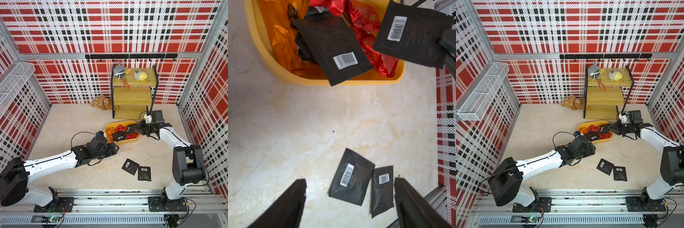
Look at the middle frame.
Query: you're the gripper. is the black sachet at (412,39) less than 80mm from your fingertips? Yes or no?
Result: no
